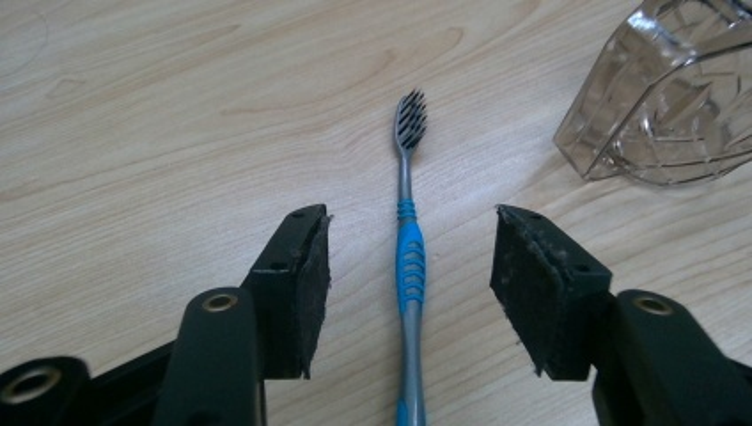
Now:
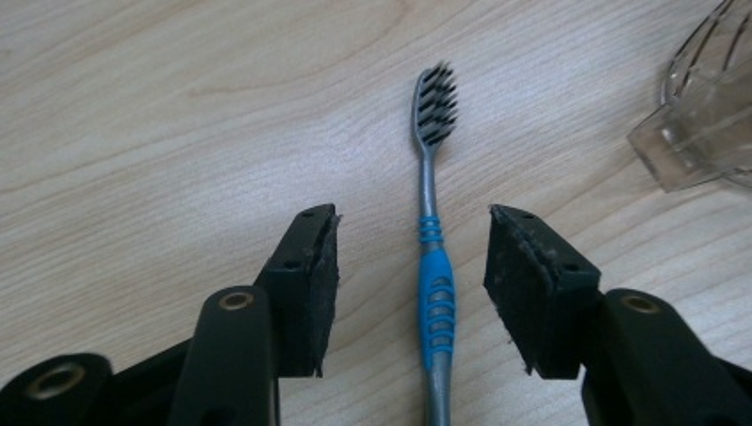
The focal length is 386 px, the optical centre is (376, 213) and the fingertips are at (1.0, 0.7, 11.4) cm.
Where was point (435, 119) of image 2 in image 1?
[410, 127]
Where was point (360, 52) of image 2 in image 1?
[356, 86]
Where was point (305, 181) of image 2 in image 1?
[306, 179]
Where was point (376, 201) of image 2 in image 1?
[364, 199]
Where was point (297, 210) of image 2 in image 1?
[290, 210]
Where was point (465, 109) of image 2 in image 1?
[434, 127]
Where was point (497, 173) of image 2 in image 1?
[459, 172]
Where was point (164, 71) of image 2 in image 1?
[203, 97]
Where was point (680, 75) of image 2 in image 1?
[591, 103]
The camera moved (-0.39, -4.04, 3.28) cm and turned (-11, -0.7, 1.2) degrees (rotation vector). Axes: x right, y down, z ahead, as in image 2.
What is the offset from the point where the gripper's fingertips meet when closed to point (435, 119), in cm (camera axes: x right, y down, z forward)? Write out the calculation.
Same point in image 1: (410, 127)
Lens distortion: small
Corrected for the turn = (410, 127) rotated by (11, 0.7, -1.2) degrees = (414, 44)
Disparity in y = 44 - 119 = -75 px
Pixels from centre = 44 - 213 = -169 px
Depth = (focal length * move down - pixels from centre * move ahead) / disparity = (386 * (-4.04) - (-169) * 3.28) / (-75) = (-1559.44 - (-554.32)) / (-75) = -1005.12 / (-75) = 13.4 cm
Right of the camera = (x - centre x) * depth / focal length = (435 - 376) * 13.4 / 386 = 2.0 cm
Down from the camera = (y - centre y) * depth / focal length = (119 - 213) * 13.4 / 386 = -3.3 cm
From the fingertips = (right, down, depth) - fingertips = (2.0, -3.3, 13.4) - (1.0, 0.7, 11.4) = (1.0, -4.0, 2.0) cm
Between the fingers? no
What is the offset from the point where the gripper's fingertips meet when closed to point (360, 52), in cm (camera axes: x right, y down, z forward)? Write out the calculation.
Same point in image 1: (356, 86)
Lens distortion: small
Corrected for the turn = (356, 86) rotated by (11, 0.7, -1.2) degrees = (355, -2)
Disparity in y = -2 - 52 = -54 px
Pixels from centre = -2 - 213 = -215 px
Depth = (focal length * move down - pixels from centre * move ahead) / disparity = (386 * (-4.04) - (-215) * 3.28) / (-54) = (-1559.44 - (-705.2)) / (-54) = -854.24 / (-54) = 15.8 cm
Right of the camera = (x - centre x) * depth / focal length = (360 - 376) * 15.8 / 386 = -0.7 cm
Down from the camera = (y - centre y) * depth / focal length = (52 - 213) * 15.8 / 386 = -6.6 cm
From the fingertips = (right, down, depth) - fingertips = (-0.7, -6.6, 15.8) - (1.0, 0.7, 11.4) = (-1.7, -7.3, 4.4) cm
Between the fingers? no
